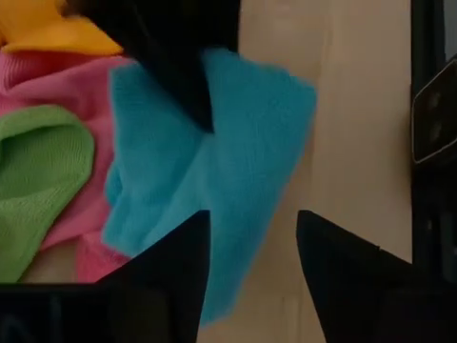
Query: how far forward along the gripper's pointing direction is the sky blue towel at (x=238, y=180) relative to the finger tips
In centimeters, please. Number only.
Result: 2.5
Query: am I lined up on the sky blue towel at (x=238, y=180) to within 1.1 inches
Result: yep
